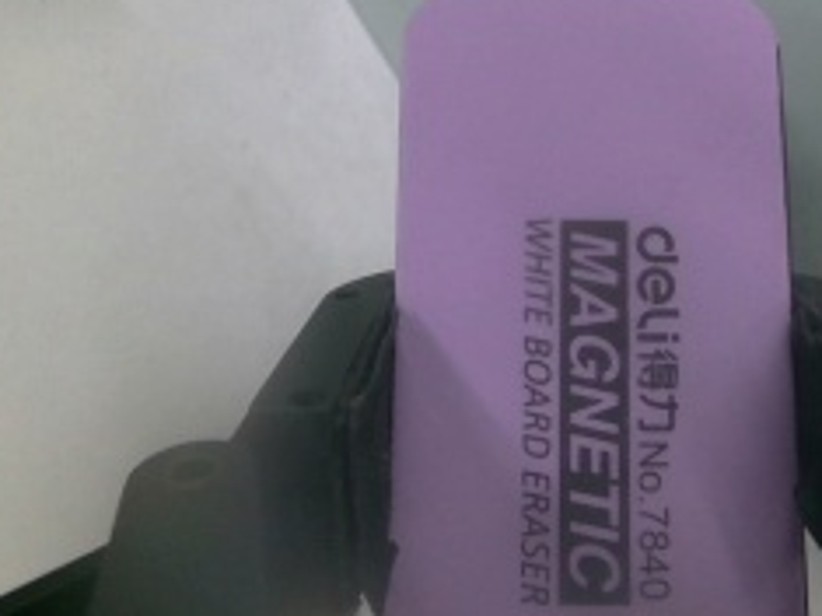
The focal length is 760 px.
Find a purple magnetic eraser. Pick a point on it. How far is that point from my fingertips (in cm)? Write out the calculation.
Where the fingertips would meet: pixel (579, 341), depth ≈ 11.2 cm
Purple magnetic eraser: pixel (599, 568), depth ≈ 8.6 cm
Ahead = object depth − fingertip depth = 8.6 − 11.2 = -2.6 cm
Right of the fingertips ≈ 0.0 cm
Down from the fingertips ≈ 2.4 cm
Distance = √(ahead² + right² + down²) = √((-2.6)² + 0.0² + 2.4²) = 3.5 cm
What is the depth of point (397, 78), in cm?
24.7
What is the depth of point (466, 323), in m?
0.09
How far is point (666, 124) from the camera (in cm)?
9.2
